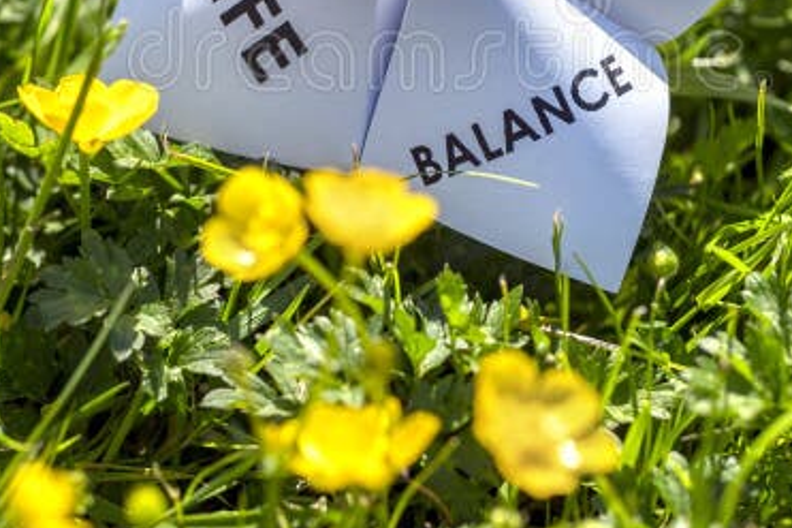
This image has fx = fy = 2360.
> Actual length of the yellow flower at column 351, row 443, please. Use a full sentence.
End to end, the yellow flower at column 351, row 443 spans about 0.9 inches.
